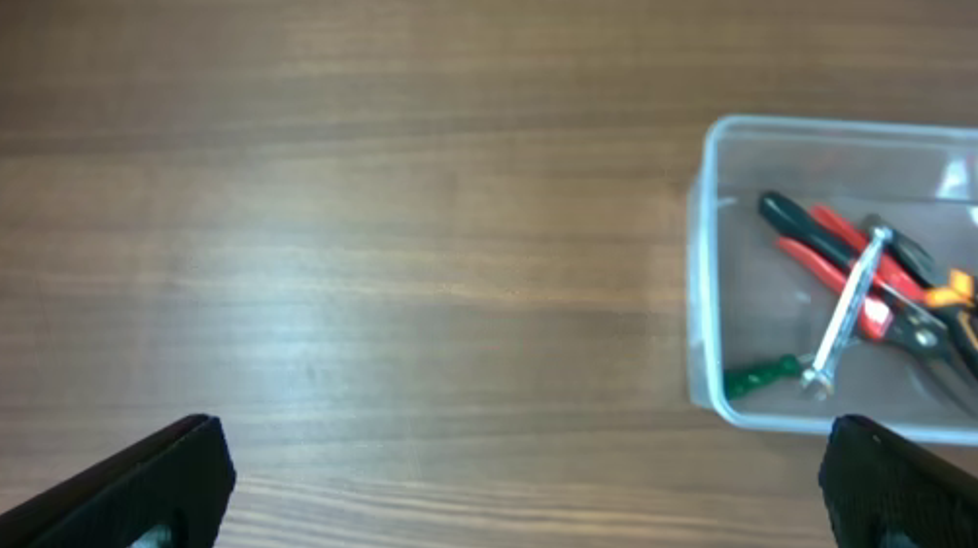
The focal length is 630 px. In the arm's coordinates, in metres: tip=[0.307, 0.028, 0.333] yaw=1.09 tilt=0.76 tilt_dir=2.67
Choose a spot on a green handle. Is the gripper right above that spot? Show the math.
Green handle: at (757, 376)
Going straight down, the gripper lands at: (534, 429)
Gap right in the image: about 0.150 m
Gap up in the image: about 0.035 m
Image right, in the arm's axes = (cos(yaw), sin(yaw)) = (cos(1.09), sin(1.09)) = (0.462, 0.887)
Image up, in the arm's axes = (-sin(yaw), cos(yaw)) = (-0.887, 0.462)
Move = gap right * image right + gap up * image up = 0.150 * (0.462, 0.887) + 0.035 * (-0.887, 0.462) = (0.038, 0.149) m
Goal = tip + move = (0.307, 0.028) + (0.038, 0.149) = (0.345, 0.177) m
Distance to move = sqrt(0.038^2 + 0.149^2) = 0.154 m
Lined up (within 0.02 m)? 0.154 >= 0.02, so no
